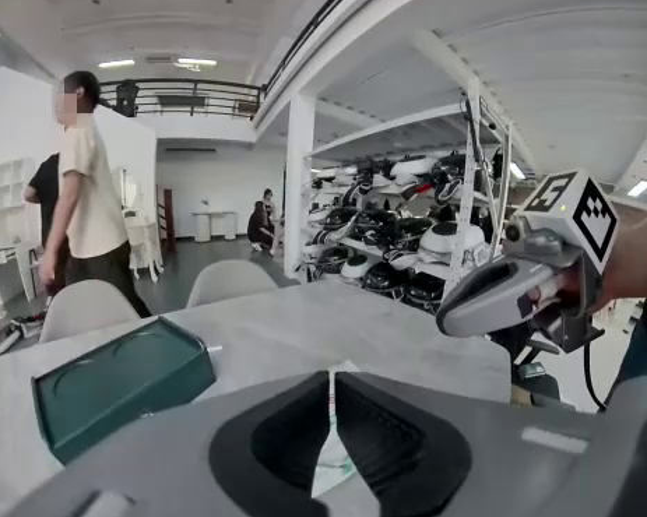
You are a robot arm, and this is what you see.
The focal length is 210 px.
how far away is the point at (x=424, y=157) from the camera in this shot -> 1313 mm
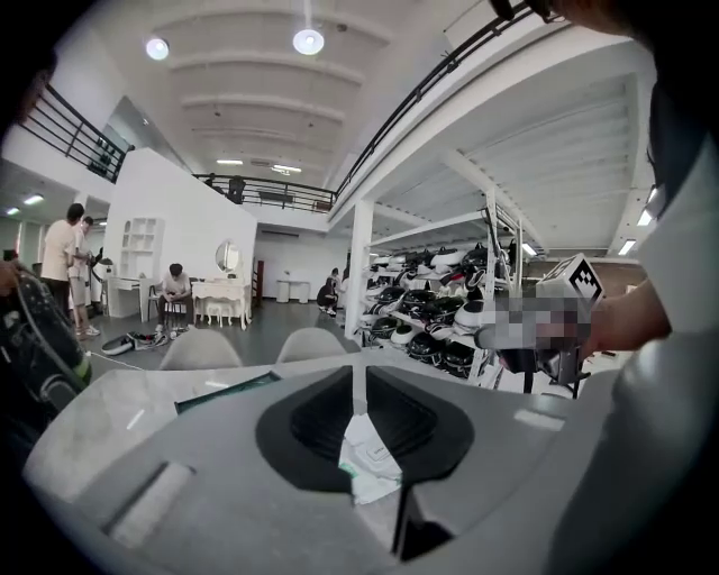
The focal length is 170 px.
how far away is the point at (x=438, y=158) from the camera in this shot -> 1619 mm
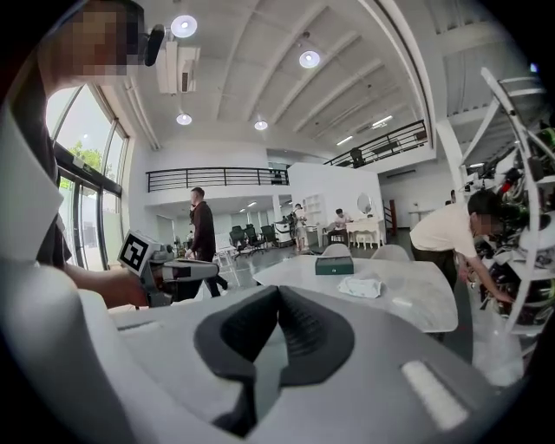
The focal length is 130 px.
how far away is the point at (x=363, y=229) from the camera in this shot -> 3430 mm
